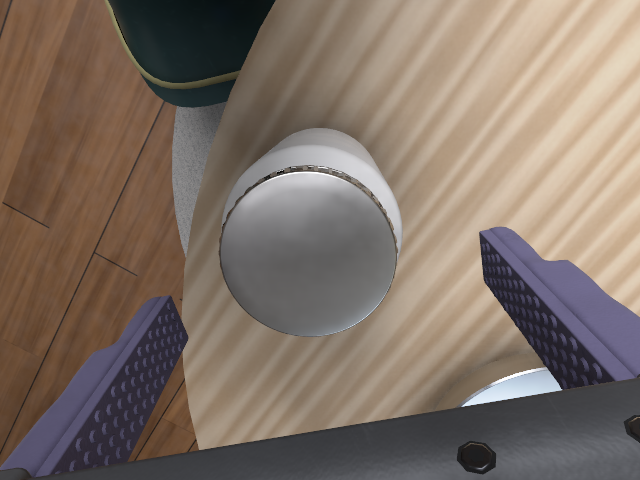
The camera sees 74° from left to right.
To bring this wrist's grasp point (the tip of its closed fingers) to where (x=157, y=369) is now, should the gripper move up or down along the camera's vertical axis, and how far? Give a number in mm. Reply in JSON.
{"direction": "down", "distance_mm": 24}

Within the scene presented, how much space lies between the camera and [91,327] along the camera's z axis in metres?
1.221

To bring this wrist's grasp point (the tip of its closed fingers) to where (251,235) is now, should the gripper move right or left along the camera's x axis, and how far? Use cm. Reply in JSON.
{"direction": "left", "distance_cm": 2.9}

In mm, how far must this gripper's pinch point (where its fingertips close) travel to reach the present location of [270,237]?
33

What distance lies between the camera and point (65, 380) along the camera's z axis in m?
1.285

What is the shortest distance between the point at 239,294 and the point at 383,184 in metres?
0.079

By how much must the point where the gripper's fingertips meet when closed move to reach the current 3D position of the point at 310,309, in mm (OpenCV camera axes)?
(-6, 12, 27)

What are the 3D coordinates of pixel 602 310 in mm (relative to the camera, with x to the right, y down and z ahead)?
(61, 15, 91)

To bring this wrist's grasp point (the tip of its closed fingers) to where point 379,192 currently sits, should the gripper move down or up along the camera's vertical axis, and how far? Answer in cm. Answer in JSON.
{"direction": "up", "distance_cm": 3.8}

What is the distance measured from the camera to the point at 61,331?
4.032ft

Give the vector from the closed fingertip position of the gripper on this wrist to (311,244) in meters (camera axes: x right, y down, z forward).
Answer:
(-0.005, -0.015, 0.017)

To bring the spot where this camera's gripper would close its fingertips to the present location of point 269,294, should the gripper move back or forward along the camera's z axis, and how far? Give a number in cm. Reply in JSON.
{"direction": "forward", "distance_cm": 2.5}

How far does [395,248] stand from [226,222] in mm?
68

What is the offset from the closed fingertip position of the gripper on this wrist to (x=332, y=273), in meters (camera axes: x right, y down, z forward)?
(0.003, -0.003, 0.021)

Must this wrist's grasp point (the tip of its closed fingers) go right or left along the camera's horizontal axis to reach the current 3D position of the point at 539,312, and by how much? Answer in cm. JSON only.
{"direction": "right", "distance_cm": 5.2}

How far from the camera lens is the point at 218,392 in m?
0.365

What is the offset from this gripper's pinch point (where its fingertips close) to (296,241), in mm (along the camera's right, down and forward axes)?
(-11, -17, 17)

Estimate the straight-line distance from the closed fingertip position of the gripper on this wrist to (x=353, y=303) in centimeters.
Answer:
3.0

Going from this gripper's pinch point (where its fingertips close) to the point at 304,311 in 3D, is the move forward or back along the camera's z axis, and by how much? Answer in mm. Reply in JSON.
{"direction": "forward", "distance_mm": 27}

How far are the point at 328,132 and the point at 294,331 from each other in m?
0.128
